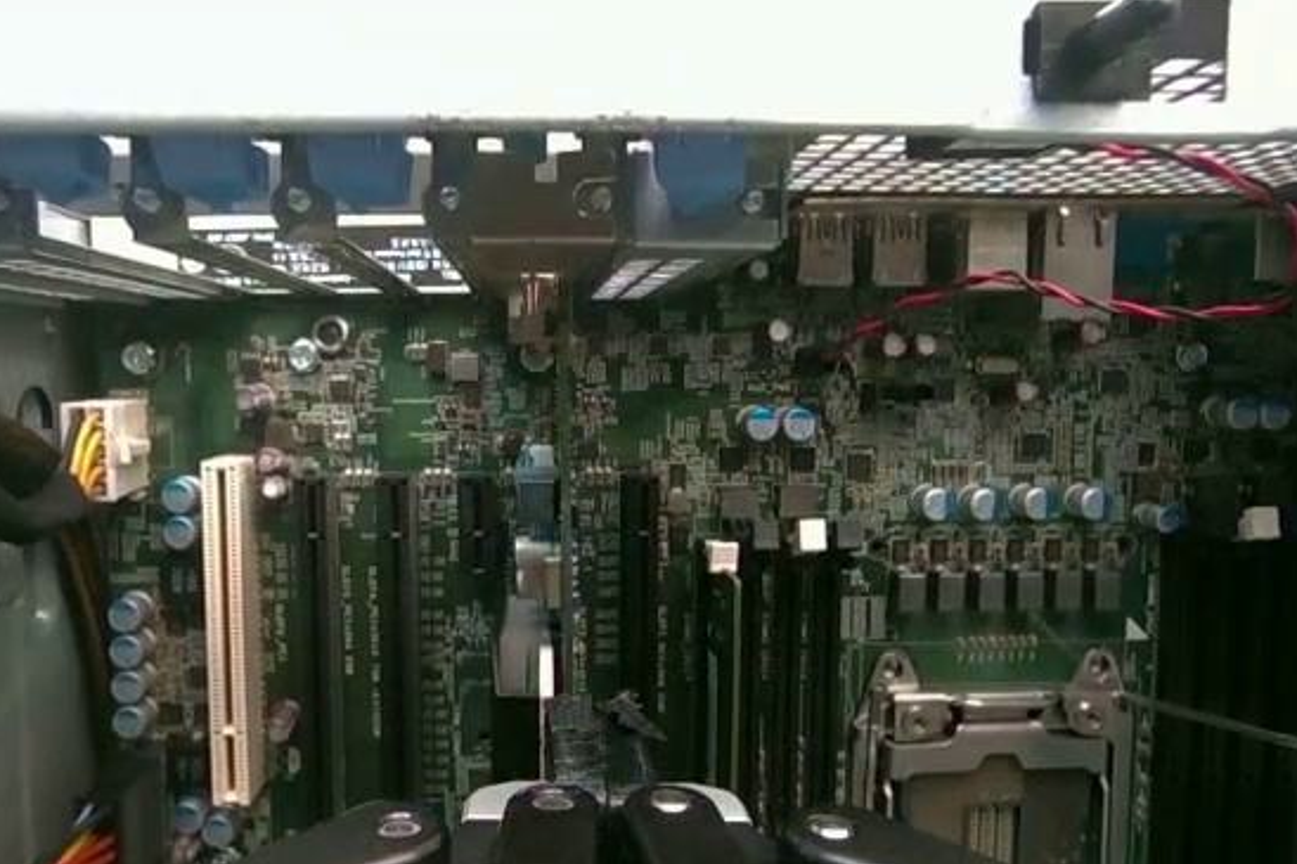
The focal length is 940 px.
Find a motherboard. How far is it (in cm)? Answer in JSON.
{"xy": [824, 529], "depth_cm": 22.2}
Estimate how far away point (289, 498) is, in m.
0.233
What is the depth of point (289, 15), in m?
0.083
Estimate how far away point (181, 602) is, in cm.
23.6
